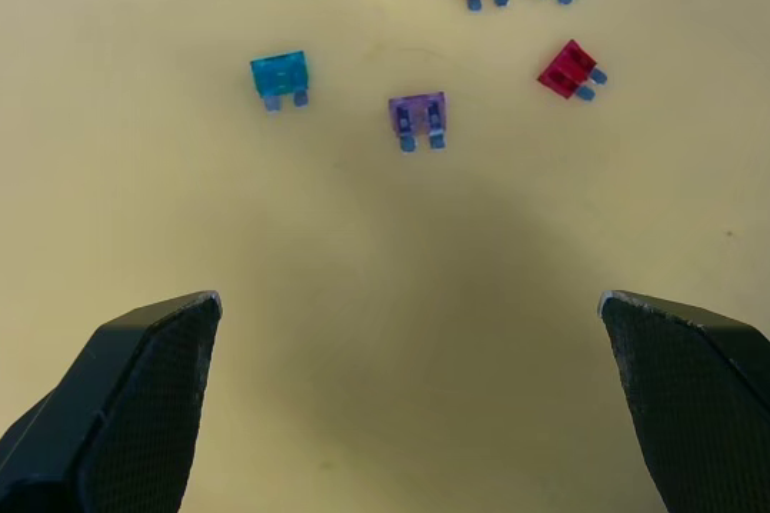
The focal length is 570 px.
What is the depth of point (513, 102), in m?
0.190
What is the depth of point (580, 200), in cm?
17.9
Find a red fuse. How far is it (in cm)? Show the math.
Location: (573, 67)
Edges: (555, 59), (595, 94)
Size in pixels = sqrt((595 - 555)^2 + (94 - 59)^2) = 53 px
Physical size: about 1.8 cm
Depth = focal length * physical size / size in pixels = 570 * 1.8 / 53 = 19.4 cm
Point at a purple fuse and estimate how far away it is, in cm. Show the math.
Location: (417, 116)
Edges: (393, 127), (444, 119)
Size in pixels = sqrt((444 - 393)^2 + (127 - 119)^2) = 52 px
Physical size: about 1.7 cm
Depth = focal length * physical size / size in pixels = 570 * 1.7 / 52 = 18.6 cm
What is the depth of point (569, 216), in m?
0.177
